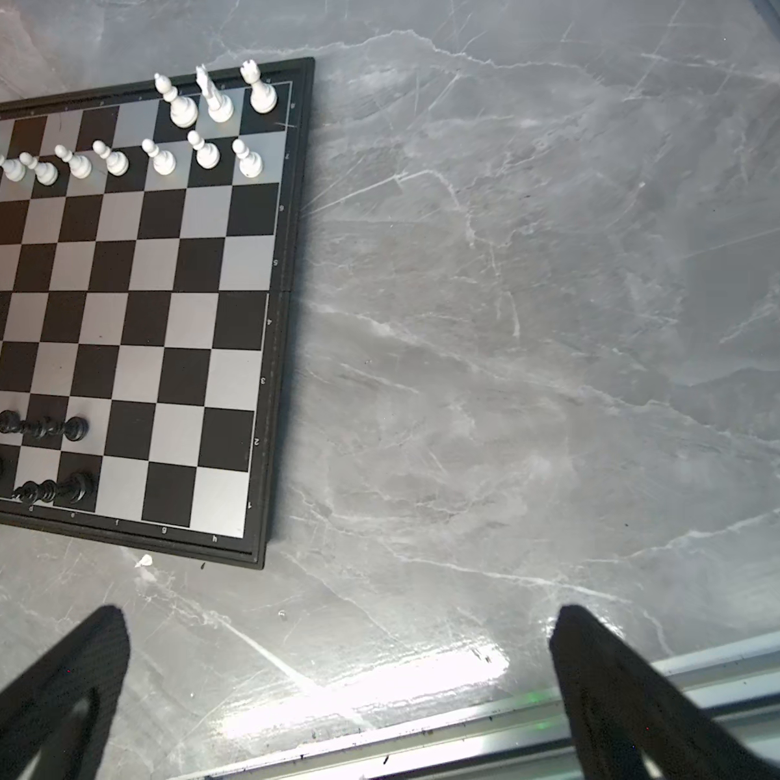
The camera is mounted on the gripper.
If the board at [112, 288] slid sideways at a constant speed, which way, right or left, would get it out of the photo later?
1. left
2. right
2
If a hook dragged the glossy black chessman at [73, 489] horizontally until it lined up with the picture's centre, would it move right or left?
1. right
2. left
1
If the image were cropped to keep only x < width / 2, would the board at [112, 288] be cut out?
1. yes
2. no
2
